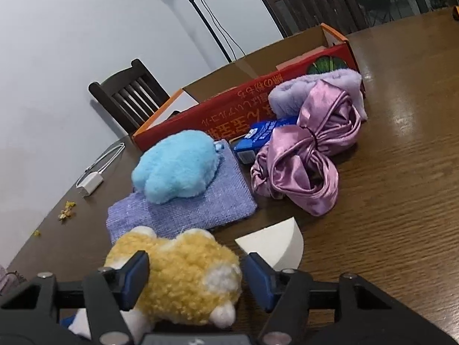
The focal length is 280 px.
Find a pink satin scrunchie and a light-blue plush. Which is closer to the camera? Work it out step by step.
Pink satin scrunchie: at (304, 162), depth ≈ 18.9 cm
Light-blue plush: at (178, 166), depth ≈ 22.9 cm
Depths: 18.9 < 22.9
Answer: pink satin scrunchie
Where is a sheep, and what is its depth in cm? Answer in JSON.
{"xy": [182, 274], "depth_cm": 12.9}
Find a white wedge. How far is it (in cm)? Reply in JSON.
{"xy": [275, 244], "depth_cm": 16.1}
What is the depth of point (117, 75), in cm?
106.2
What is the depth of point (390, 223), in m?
0.141
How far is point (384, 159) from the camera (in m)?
0.183
